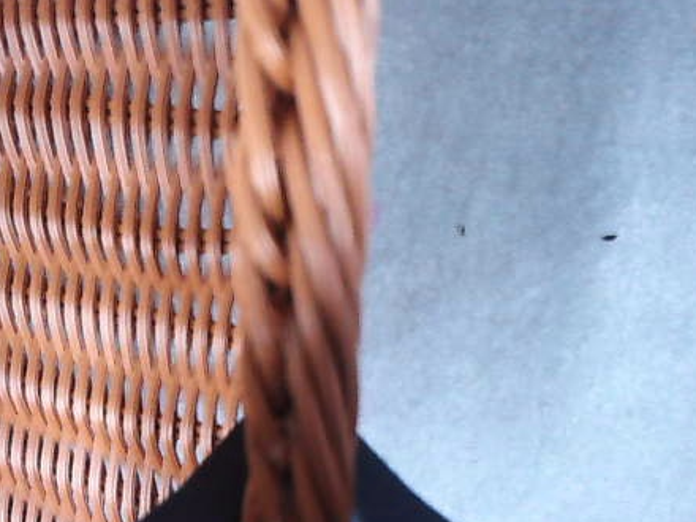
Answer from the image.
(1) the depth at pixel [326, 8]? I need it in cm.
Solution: Maybe 7.7 centimetres.
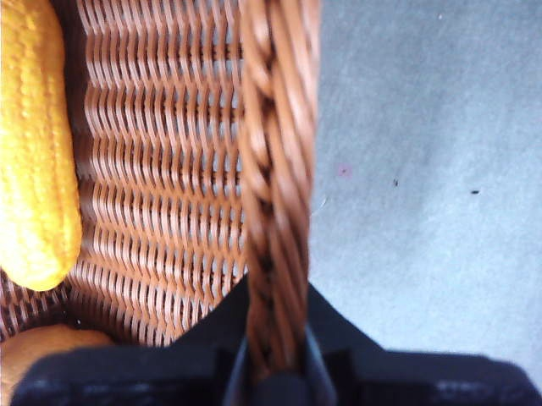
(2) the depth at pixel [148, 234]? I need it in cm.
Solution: Maybe 19.8 centimetres.
